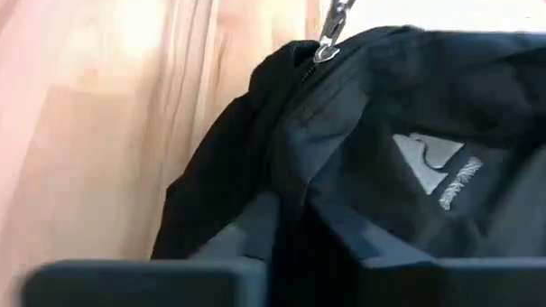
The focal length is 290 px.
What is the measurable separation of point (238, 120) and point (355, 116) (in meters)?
0.06

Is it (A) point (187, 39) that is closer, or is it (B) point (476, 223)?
(B) point (476, 223)

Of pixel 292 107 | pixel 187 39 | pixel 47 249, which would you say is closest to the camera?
pixel 292 107

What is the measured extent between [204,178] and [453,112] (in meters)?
0.15

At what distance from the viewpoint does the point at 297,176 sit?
10.1 cm

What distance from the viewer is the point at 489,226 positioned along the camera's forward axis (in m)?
0.16

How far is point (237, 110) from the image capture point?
152 millimetres

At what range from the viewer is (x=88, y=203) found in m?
0.16

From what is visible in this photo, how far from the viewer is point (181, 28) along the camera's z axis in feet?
0.72

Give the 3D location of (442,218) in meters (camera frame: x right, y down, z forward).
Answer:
(0.091, 0.035, 0.157)

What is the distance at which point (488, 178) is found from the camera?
0.17m

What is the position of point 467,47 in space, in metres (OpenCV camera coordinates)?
(0.108, -0.059, 0.161)

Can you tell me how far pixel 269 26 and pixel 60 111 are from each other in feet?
0.56

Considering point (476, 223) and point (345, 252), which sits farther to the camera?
point (476, 223)

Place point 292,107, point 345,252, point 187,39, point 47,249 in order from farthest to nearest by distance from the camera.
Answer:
1. point 187,39
2. point 47,249
3. point 292,107
4. point 345,252

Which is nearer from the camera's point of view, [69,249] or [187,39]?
[69,249]

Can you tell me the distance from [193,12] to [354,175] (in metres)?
0.18

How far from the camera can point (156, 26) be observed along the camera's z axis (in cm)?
21.3

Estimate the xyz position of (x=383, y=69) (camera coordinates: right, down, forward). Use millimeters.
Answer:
(58, -44, 153)

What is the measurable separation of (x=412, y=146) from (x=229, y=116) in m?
0.10

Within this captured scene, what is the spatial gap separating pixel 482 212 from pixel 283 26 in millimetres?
203

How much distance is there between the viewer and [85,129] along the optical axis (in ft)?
0.57

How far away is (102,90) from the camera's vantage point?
185 mm
